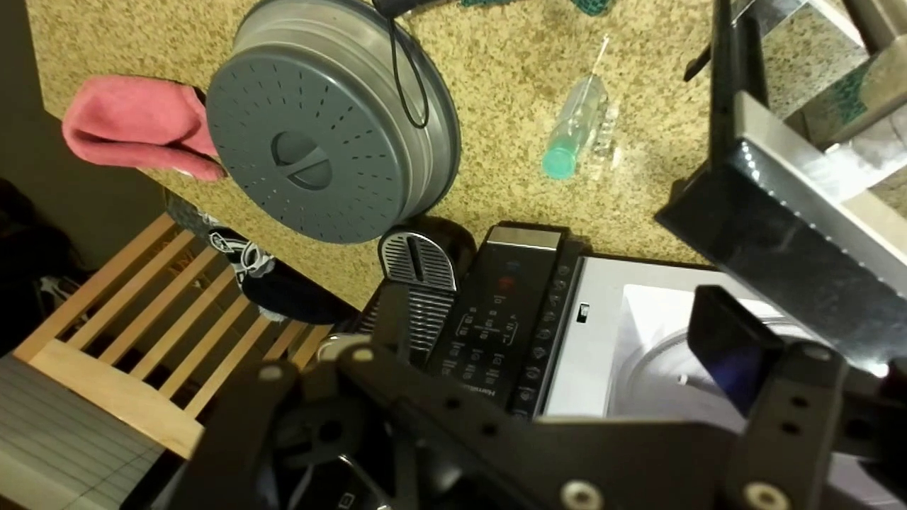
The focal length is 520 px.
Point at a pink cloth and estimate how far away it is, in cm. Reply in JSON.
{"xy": [142, 121], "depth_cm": 60.3}
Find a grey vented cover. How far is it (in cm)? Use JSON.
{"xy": [333, 135], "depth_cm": 46.0}
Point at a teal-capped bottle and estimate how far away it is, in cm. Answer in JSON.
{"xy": [570, 135], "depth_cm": 36.8}
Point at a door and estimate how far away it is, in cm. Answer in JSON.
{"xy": [800, 234], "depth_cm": 14.2}
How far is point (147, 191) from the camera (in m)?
2.405
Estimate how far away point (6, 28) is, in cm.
201.0
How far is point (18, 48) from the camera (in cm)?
206.4
